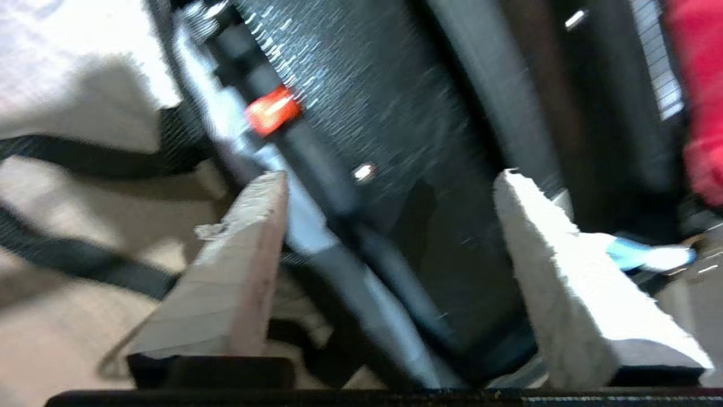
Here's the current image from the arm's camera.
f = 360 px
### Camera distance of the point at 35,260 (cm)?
That's 23.7 cm.

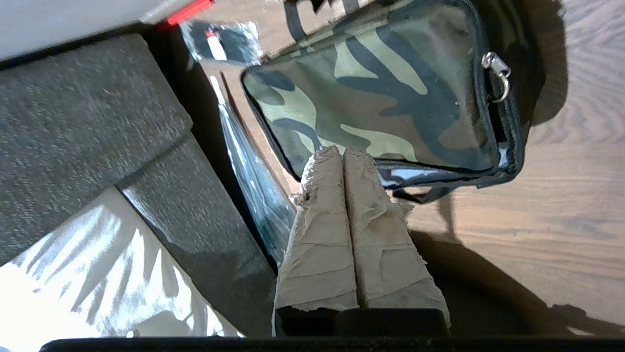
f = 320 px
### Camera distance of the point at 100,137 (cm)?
That's 61.1 cm.

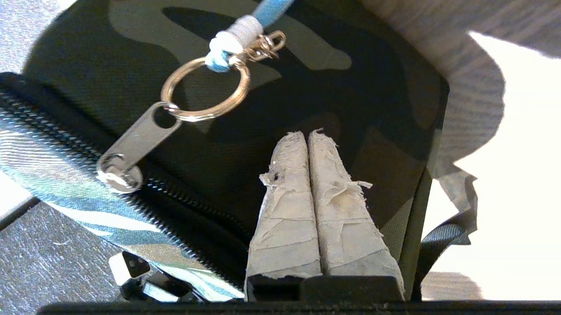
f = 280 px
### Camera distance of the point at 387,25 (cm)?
That's 18.6 cm.

